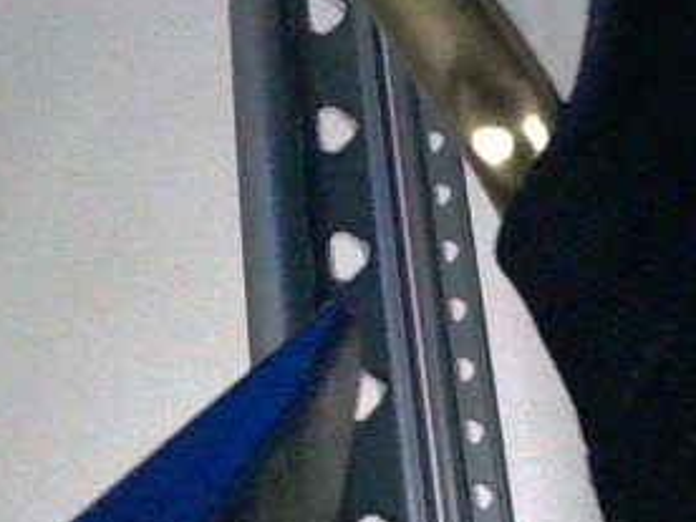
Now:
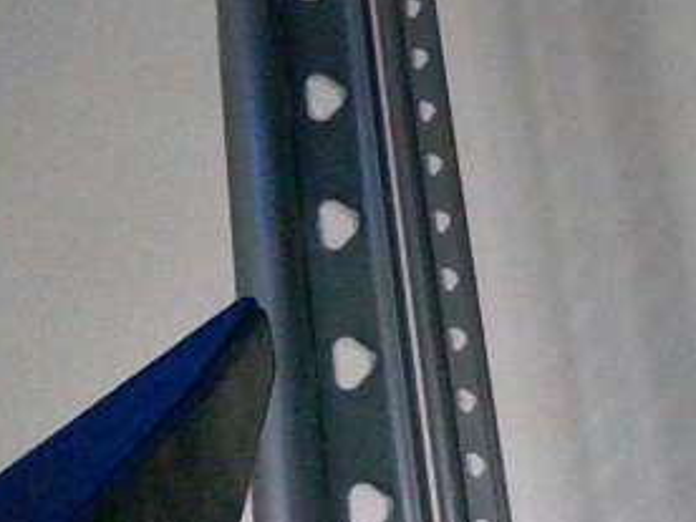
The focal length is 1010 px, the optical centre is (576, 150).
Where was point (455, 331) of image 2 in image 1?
[462, 361]
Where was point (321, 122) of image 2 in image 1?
[333, 154]
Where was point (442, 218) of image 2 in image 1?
[451, 247]
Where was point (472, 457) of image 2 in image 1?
[480, 489]
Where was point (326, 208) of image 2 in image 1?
[337, 239]
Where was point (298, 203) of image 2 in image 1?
[310, 233]
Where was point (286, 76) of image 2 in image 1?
[299, 107]
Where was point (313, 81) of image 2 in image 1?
[326, 114]
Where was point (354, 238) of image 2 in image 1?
[364, 268]
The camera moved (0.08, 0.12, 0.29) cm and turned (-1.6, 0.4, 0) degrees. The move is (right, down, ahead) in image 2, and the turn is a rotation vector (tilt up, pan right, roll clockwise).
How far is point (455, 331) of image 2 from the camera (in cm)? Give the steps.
Same point in image 1: (462, 361)
Lens distortion: small
Without the rotation = (462, 361) rotated by (1.6, -0.4, 0) degrees = (455, 332)
Disparity in y = 332 - 331 = 1 px, too small to triangulate
Depth by eye ≈ 92.2 cm
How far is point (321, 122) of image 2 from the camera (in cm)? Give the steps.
Same point in image 1: (333, 154)
Lens distortion: small
Without the rotation = (333, 154) rotated by (1.6, -0.4, 0) degrees = (325, 126)
Disparity in x = 325 - 321 = 4 px, too small to triangulate
Depth by eye ≈ 41.8 cm
